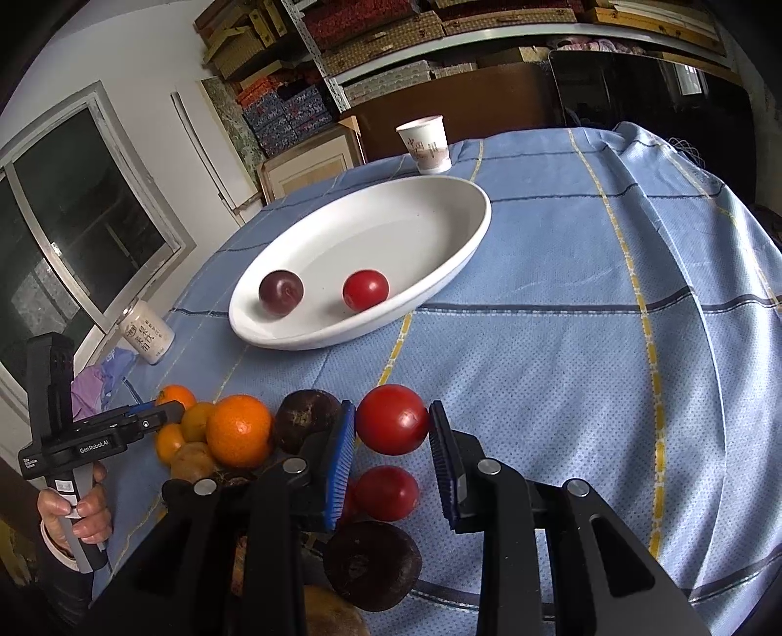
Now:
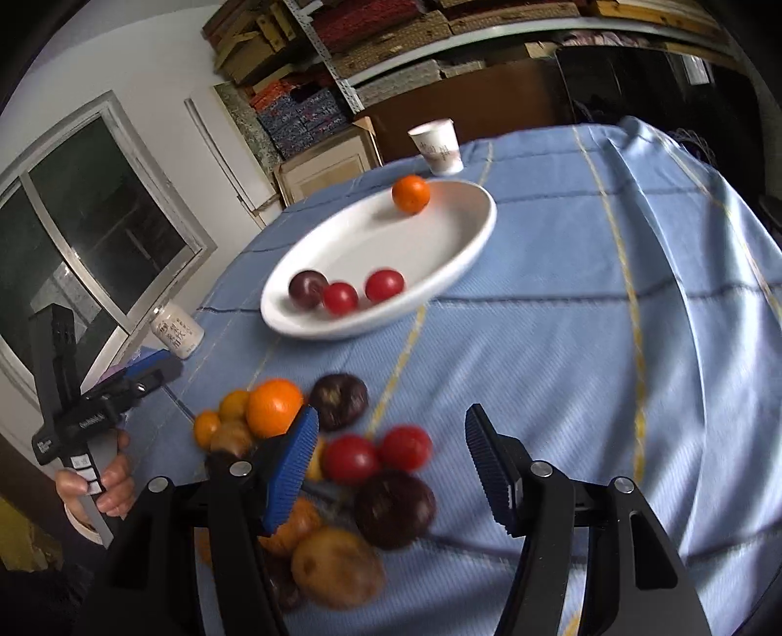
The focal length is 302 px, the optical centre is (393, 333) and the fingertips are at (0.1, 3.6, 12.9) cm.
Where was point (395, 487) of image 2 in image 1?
[372, 541]
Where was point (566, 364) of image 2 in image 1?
[575, 383]
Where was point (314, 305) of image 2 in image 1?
[287, 310]
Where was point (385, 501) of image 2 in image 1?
[361, 558]
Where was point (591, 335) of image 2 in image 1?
[600, 350]
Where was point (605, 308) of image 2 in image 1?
[614, 319]
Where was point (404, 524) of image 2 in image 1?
[385, 583]
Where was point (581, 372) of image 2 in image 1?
[592, 393]
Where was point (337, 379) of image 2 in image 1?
[308, 397]
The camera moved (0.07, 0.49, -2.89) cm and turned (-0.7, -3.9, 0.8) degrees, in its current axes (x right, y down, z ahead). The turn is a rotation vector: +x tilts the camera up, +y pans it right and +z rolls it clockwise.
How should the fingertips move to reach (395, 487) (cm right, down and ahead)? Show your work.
Same point in image 1: (372, 541)
Lens distortion: too large to triangulate
Depth by eye ≈ 13.3 cm
Right of the camera ≈ 0.1 cm
Down from the camera ≈ 7.5 cm
Offset = (right, down, depth) - fingertips = (0.1, 7.5, 13.3) - (0.1, 3.6, 12.9) = (0.0, 3.9, 0.4) cm
Is that point where the fingertips would close? no
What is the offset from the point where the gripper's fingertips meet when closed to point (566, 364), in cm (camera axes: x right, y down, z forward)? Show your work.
Same point in image 1: (575, 383)
Lens distortion: significant, but it mostly cancels in the depth
Corrected for the turn = (575, 383) rotated by (0.7, 3.9, -0.8) degrees = (605, 379)
Disparity in x = 605 - 566 = 39 px
Pixels from centre = 605 - 393 = 212 px
Depth = (focal length × move right - pixels from centre × move ahead) / disparity = (302 × 0.07 - 212 × (-2.89)) / 39 = (21.14 - (-612.68)) / 39 = 633.82 / 39 = 16.3 cm
Right of the camera ≈ 10.7 cm
Down from the camera ≈ 1.9 cm
Offset = (right, down, depth) - fingertips = (10.7, 1.9, 16.3) - (0.1, 3.6, 12.9) = (10.6, -1.7, 3.4) cm
Is that point where the fingertips would close? no
